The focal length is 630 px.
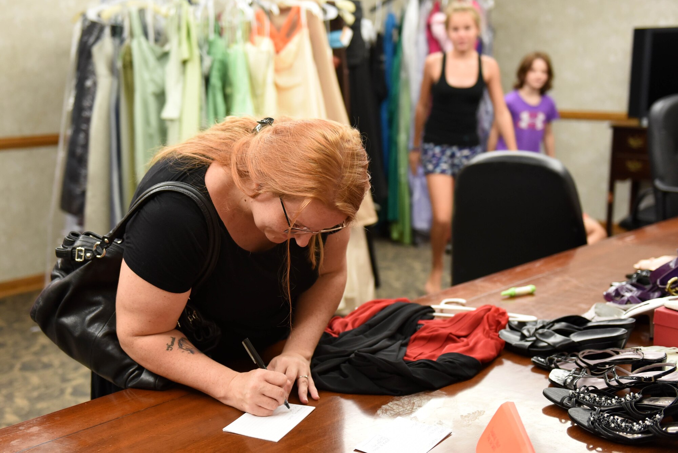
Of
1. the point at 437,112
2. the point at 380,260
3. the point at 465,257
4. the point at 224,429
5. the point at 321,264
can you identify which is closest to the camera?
the point at 224,429

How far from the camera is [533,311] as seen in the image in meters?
1.60

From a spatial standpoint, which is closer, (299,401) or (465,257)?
(299,401)

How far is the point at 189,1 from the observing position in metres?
3.00

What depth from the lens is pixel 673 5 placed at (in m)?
4.49

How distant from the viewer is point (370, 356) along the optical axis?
4.04ft

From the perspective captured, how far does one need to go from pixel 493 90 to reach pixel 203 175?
2847mm

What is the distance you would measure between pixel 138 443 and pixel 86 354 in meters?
0.29

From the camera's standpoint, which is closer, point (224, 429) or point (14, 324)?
point (224, 429)

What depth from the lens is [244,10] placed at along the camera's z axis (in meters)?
2.84

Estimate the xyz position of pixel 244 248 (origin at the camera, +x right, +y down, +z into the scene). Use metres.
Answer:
(-0.18, 0.04, 1.24)

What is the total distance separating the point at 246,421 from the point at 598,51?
4.67 meters

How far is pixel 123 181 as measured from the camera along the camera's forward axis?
9.82 feet

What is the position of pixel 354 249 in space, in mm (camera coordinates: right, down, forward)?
(72, 106, 2967)

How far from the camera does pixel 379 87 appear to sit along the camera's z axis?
15.5ft

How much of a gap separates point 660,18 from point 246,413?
4.61m

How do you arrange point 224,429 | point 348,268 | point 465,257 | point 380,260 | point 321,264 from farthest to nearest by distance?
point 380,260 → point 348,268 → point 465,257 → point 321,264 → point 224,429

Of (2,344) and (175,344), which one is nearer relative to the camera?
(175,344)

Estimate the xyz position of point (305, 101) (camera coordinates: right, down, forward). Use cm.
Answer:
(-15, -56, 283)

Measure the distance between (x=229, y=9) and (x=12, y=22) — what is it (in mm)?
1521

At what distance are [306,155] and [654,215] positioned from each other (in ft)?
8.59

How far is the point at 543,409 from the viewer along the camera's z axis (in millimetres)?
1133

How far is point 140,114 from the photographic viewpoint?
2822 mm
